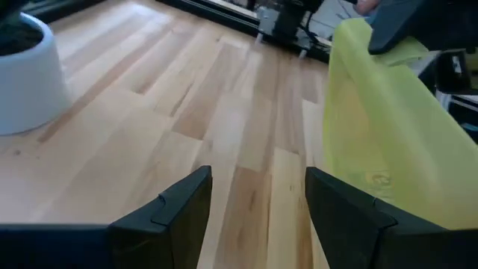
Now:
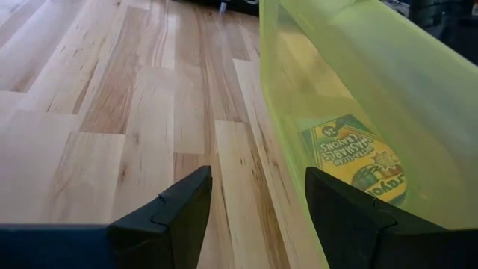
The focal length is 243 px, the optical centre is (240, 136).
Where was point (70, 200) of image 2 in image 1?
[155, 178]
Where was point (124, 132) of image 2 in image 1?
[202, 139]
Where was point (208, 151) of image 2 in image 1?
[263, 171]
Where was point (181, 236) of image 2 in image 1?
on the gripper
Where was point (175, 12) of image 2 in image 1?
[260, 52]
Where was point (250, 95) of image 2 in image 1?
[311, 133]
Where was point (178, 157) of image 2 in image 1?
[239, 170]
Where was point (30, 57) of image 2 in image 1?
[150, 71]
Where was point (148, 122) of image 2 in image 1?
[221, 136]
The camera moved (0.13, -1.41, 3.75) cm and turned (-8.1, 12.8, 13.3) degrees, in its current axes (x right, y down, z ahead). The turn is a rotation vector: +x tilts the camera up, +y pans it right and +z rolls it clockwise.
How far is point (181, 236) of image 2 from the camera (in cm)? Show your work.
Match in image 1: it moves with the camera, so can't triangulate
Depth ≈ 6.5 cm
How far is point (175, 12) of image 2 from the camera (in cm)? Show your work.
Match in image 1: (260, 52)
Lens distortion: small
With the camera's turn undone = (260, 52) rotated by (8.1, -12.8, -13.3) degrees = (180, 14)
Disparity in x = 180 - 175 = 5 px, too small to triangulate
Depth ≈ 43.6 cm
